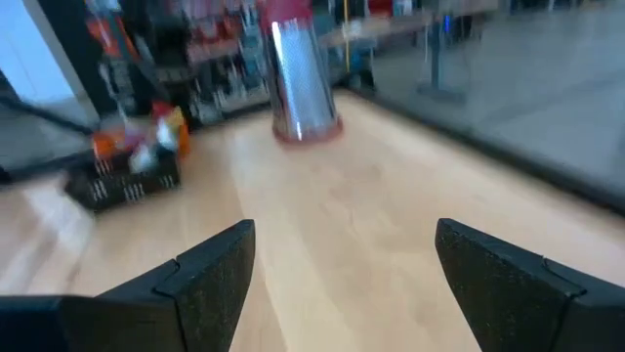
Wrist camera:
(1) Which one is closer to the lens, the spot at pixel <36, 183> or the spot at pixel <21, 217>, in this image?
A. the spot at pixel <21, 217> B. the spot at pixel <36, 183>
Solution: A. the spot at pixel <21, 217>
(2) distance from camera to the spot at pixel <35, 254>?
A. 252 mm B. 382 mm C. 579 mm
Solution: B. 382 mm
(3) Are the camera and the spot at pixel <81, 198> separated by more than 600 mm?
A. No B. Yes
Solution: A. No
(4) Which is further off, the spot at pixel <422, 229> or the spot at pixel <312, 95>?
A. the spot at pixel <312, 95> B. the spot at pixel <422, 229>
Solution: A. the spot at pixel <312, 95>
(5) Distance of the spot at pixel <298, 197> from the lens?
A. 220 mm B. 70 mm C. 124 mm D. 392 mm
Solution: D. 392 mm
